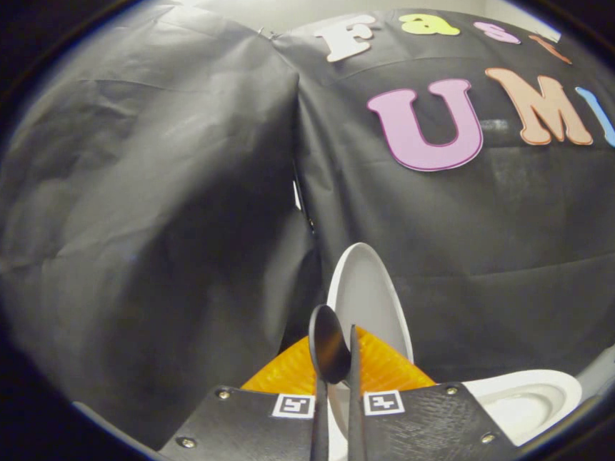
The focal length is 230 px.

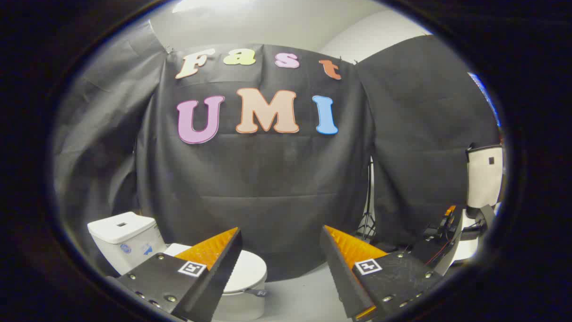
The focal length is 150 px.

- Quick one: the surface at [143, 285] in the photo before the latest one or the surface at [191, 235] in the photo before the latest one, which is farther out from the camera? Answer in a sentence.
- Between the surface at [191, 235] in the photo before the latest one and the surface at [143, 285] in the photo before the latest one, the greater distance from the camera belongs to the surface at [191, 235] in the photo before the latest one.
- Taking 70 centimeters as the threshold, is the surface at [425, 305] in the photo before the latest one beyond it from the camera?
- No
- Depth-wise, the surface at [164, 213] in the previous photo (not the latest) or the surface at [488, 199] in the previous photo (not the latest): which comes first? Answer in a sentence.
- Between the surface at [488, 199] in the previous photo (not the latest) and the surface at [164, 213] in the previous photo (not the latest), the nearer to the camera turns out to be the surface at [164, 213] in the previous photo (not the latest).
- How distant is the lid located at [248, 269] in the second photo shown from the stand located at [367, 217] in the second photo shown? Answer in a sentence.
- The estimated distance from the lid located at [248, 269] in the second photo shown to the stand located at [367, 217] in the second photo shown is 93 centimeters.
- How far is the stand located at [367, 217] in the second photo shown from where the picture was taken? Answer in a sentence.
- From the lens, the stand located at [367, 217] in the second photo shown is about 97 centimeters away.
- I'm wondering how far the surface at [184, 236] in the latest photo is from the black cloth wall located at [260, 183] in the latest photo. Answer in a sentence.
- distance from the black cloth wall located at [260, 183] in the latest photo to the surface at [184, 236] in the latest photo is roughly 60 centimeters
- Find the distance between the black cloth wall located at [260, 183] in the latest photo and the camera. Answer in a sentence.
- The distance from the camera to the black cloth wall located at [260, 183] in the latest photo is 81 centimeters.
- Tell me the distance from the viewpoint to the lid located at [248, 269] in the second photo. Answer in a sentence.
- The lid located at [248, 269] in the second photo sits 40 centimeters from the camera.
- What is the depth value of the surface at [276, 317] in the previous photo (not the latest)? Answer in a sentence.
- From the lens, the surface at [276, 317] in the previous photo (not the latest) is about 41 centimeters away.
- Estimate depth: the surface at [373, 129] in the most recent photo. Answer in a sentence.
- The surface at [373, 129] in the most recent photo sits 105 centimeters from the camera.
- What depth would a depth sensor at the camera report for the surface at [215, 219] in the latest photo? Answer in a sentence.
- The surface at [215, 219] in the latest photo sits 72 centimeters from the camera.
